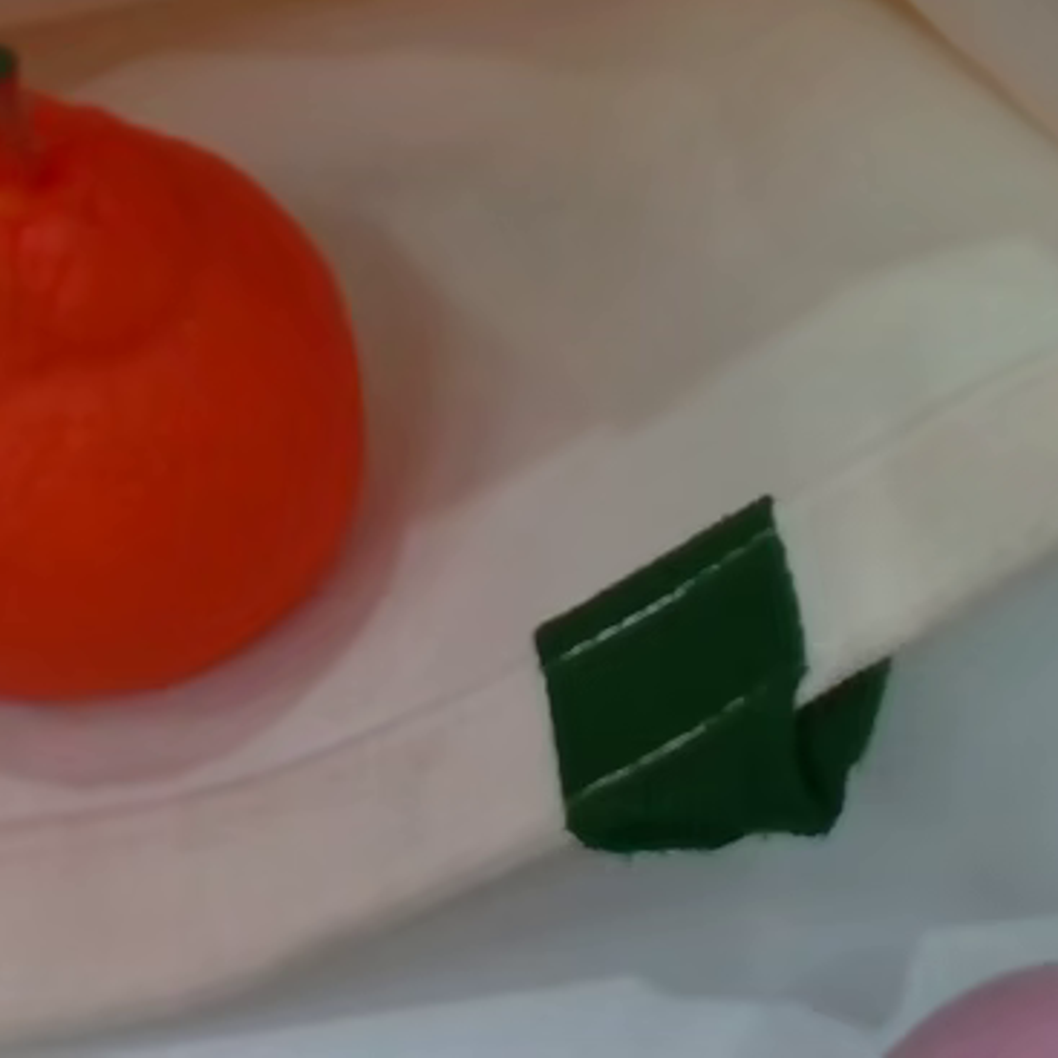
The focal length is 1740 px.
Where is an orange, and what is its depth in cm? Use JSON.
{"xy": [59, 422], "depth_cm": 24.2}
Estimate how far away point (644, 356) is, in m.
0.296
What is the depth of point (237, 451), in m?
0.253
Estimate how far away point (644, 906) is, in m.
0.263
